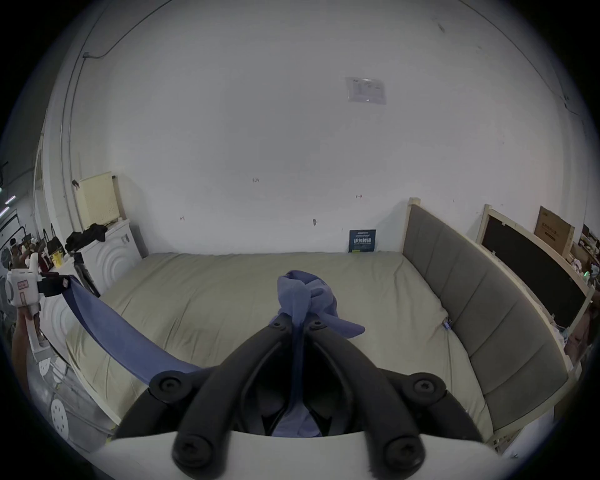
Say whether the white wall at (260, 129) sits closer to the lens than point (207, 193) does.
yep
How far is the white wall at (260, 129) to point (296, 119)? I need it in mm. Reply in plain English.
Looks like 217 mm.
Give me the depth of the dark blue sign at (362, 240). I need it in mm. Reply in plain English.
About 1137 mm from the camera.
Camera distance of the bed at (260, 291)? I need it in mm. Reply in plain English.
Looks like 814 mm.
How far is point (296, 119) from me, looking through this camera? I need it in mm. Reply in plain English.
Around 851 mm.
